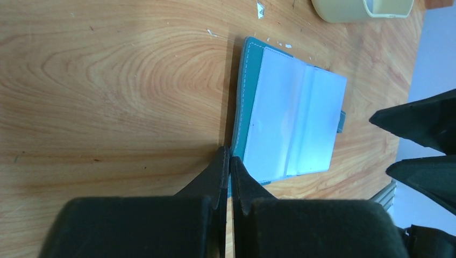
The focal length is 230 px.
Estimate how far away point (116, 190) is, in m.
0.108
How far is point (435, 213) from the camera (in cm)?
63.9
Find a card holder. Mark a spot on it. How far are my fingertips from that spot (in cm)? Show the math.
Where the fingertips would meet: pixel (230, 160), depth ≈ 14.9 cm
Card holder: pixel (290, 123), depth ≈ 18.4 cm
Ahead = object depth − fingertip depth = 18.4 − 14.9 = 3.5 cm
Right of the fingertips ≈ 4.7 cm
Down from the fingertips ≈ -2.4 cm
Straight-line distance = √(ahead² + right² + down²) = √(3.5² + 4.7² + (-2.4)²) = 6.3 cm
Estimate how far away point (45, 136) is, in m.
0.086
